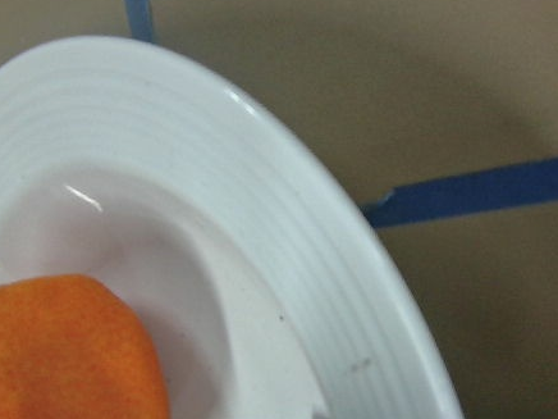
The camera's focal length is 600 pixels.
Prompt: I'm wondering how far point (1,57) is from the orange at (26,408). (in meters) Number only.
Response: 0.140

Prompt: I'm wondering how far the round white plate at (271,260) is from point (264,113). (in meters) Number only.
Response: 0.028

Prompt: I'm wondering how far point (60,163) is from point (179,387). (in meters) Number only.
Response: 0.070

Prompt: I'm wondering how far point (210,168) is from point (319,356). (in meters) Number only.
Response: 0.044

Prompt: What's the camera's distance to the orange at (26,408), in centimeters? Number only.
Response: 14.2

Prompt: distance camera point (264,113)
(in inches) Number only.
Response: 4.4

